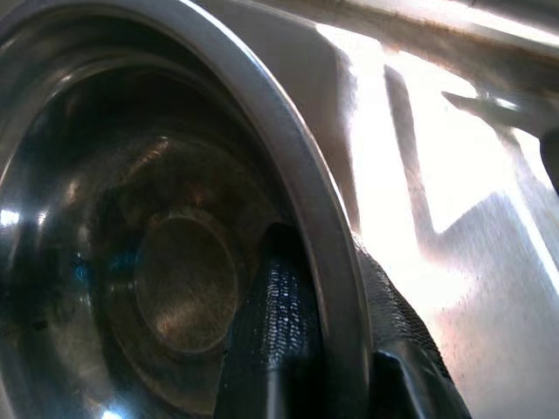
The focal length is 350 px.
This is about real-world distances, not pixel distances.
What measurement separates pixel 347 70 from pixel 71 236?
23.0 centimetres

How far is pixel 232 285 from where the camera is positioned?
123 mm

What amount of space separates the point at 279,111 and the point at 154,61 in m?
0.05

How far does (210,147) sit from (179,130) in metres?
0.01

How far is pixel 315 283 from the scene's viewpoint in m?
0.06

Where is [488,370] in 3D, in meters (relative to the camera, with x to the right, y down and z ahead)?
(0.102, 0.081, 0.172)

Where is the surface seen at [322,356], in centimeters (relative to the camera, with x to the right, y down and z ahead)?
(0.7, 2.6, 6.1)

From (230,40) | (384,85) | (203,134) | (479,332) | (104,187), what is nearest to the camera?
(230,40)

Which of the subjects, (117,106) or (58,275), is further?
(58,275)

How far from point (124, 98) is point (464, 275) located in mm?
193

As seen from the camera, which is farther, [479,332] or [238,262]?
[479,332]

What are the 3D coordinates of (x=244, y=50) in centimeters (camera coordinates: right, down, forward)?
(-0.6, -2.7, 6.2)

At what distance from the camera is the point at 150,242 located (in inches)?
5.38

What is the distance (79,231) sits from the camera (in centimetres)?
13.8

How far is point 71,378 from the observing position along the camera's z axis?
0.433 feet

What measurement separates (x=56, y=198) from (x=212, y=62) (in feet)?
0.34

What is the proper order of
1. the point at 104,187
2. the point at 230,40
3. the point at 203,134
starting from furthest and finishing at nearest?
the point at 104,187
the point at 203,134
the point at 230,40

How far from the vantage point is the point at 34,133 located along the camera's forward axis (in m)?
0.12

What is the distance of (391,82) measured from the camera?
10.52 inches

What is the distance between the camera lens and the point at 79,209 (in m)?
0.14

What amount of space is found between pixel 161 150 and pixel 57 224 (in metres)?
0.05

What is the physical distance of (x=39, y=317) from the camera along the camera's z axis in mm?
133
